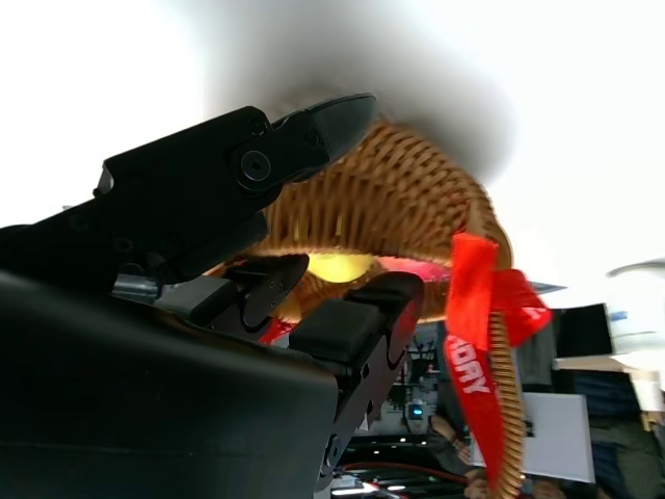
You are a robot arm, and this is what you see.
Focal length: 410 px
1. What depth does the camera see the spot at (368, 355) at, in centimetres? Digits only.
10.6
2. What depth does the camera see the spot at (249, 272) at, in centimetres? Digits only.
12.7
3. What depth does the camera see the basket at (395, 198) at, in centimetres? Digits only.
15.6
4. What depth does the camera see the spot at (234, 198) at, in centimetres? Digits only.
8.0
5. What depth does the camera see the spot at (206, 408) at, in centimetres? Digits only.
6.1
